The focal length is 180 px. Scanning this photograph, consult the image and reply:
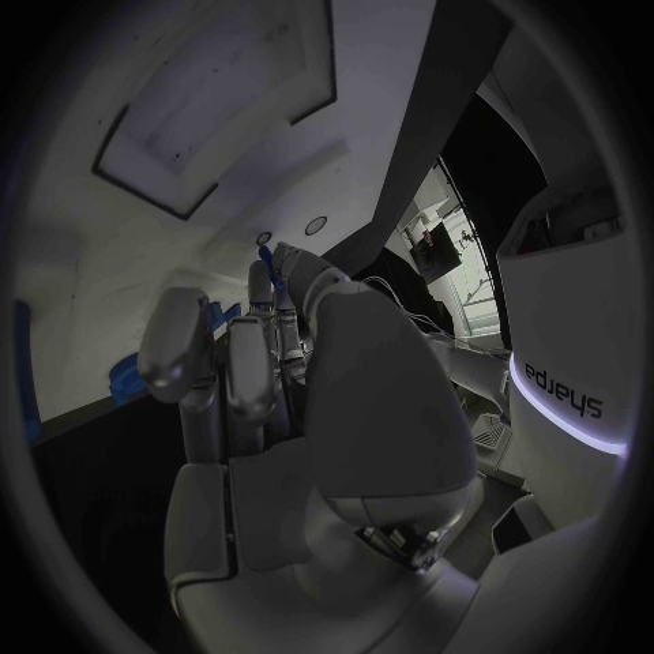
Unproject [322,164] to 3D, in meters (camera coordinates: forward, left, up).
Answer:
(0.089, -0.001, 0.074)

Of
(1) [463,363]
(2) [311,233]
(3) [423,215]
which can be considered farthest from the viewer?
(3) [423,215]

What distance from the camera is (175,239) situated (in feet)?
0.247

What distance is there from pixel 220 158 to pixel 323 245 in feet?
0.576

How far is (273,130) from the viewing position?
1.85 inches

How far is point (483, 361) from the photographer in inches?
14.57

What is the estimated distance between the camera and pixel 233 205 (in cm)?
8.5

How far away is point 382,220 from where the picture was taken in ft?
0.861

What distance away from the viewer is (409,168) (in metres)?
0.153

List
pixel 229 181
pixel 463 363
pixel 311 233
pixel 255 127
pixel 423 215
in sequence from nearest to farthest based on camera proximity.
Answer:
pixel 255 127, pixel 229 181, pixel 311 233, pixel 463 363, pixel 423 215

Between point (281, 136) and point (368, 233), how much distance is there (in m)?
0.254

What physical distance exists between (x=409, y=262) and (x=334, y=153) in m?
1.645

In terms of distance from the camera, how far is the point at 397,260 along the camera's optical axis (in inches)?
53.46

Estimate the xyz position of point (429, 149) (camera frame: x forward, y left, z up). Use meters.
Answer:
(0.133, -0.109, 0.143)

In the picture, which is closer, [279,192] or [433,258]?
[279,192]

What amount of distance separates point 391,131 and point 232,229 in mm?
117

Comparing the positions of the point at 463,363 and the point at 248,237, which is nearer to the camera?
the point at 248,237

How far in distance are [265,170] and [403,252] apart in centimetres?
163.6

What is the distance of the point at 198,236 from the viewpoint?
0.087 m

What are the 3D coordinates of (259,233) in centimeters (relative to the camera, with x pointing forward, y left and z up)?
(11.4, 4.1, 5.0)

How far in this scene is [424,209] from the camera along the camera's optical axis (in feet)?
3.838

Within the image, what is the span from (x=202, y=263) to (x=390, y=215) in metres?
0.276

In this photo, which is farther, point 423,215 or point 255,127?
point 423,215
